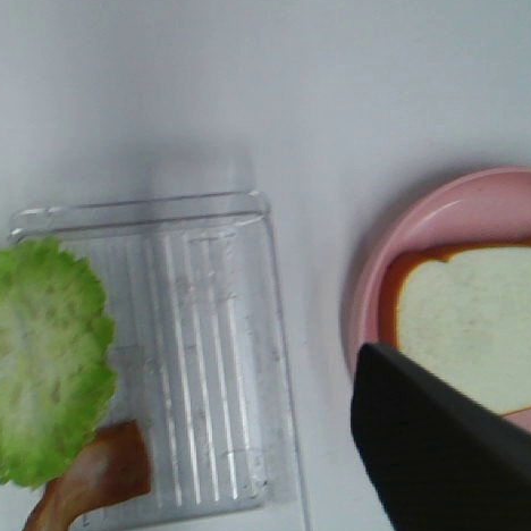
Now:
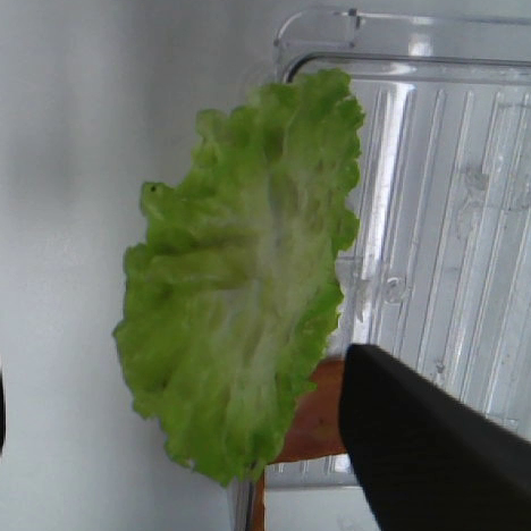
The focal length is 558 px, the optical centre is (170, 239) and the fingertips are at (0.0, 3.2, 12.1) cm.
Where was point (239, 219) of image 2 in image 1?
out of view
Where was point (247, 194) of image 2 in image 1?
out of view
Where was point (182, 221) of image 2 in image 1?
out of view
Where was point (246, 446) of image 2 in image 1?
[20, 464]
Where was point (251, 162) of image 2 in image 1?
out of view
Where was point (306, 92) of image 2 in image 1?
[23, 251]
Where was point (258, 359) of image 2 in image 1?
[23, 408]
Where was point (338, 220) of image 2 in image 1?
[88, 322]
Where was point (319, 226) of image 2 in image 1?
[63, 325]
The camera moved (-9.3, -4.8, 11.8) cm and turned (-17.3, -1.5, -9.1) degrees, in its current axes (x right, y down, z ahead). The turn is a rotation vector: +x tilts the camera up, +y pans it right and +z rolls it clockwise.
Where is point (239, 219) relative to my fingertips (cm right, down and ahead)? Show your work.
Same point in image 1: out of view, so can't triangulate
Depth ≈ 14.2 cm
Right of the camera = (x - centre x) × depth / focal length = (239 - 170) × 14.2 / 558 = 1.8 cm
Down from the camera = (y - centre y) × depth / focal length = (219 - 239) × 14.2 / 558 = -0.5 cm
Offset = (right, down, depth) - fingertips = (1.8, -0.5, 14.2) - (0.0, 3.2, 12.1) = (1.8, -3.7, 2.1) cm
Between the fingers? no
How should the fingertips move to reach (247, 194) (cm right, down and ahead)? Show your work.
Same point in image 1: out of view, so can't triangulate
Depth ≈ 14.2 cm
Right of the camera = (x - centre x) × depth / focal length = (247 - 170) × 14.2 / 558 = 2.0 cm
Down from the camera = (y - centre y) × depth / focal length = (194 - 239) × 14.2 / 558 = -1.1 cm
Offset = (right, down, depth) - fingertips = (2.0, -1.1, 14.2) - (0.0, 3.2, 12.1) = (2.0, -4.3, 2.1) cm
Between the fingers? no
